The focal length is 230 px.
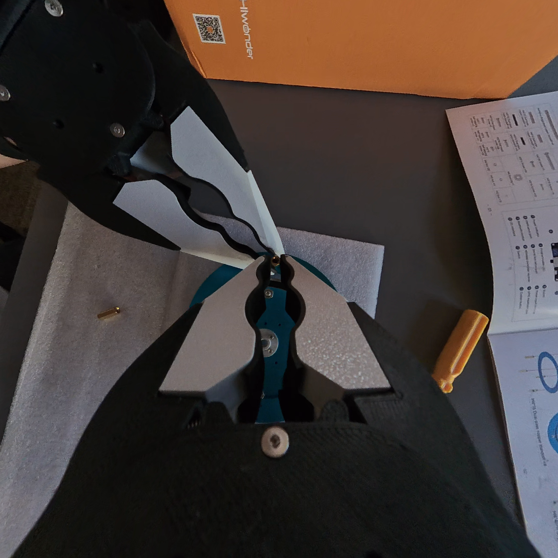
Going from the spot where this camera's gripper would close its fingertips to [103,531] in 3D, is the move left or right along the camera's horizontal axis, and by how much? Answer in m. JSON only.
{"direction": "left", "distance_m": 0.028}

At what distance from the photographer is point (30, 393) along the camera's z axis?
192mm

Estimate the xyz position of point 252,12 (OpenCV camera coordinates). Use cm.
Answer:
(-1.9, -18.6, 16.3)

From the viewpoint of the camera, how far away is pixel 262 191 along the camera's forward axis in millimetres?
210

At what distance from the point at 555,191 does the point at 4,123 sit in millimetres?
354

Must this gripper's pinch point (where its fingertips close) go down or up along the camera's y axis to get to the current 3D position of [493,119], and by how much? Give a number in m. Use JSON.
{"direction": "up", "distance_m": 0.129}

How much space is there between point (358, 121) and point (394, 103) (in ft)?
0.124

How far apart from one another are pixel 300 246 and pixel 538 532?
0.939 ft

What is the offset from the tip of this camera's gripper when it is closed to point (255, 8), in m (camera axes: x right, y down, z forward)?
(-0.015, -0.172, 0.007)

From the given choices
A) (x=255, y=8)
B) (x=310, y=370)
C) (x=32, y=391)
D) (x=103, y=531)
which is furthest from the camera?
(x=32, y=391)

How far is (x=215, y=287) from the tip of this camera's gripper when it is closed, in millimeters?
56

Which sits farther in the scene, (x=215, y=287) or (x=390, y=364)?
(x=215, y=287)

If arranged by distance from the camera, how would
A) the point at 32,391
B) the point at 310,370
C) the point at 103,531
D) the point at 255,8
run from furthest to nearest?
the point at 32,391 > the point at 255,8 > the point at 310,370 > the point at 103,531

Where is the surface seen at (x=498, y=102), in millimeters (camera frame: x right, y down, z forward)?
(198, -159, 211)

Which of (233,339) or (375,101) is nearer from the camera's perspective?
(233,339)

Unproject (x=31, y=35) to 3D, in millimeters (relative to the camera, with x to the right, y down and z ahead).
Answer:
(-98, -96, 93)

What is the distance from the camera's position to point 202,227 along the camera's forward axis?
137 millimetres

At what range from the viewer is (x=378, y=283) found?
7.82 inches

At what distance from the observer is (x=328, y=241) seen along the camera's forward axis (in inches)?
7.99

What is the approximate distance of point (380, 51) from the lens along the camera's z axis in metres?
0.180

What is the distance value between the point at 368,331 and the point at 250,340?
42 millimetres

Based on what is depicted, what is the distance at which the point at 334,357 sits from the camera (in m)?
0.073

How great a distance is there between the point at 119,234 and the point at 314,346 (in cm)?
20.7

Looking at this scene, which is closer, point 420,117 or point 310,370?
point 310,370

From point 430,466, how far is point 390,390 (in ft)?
0.062

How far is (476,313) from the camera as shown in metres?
0.184

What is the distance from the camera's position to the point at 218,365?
0.071m
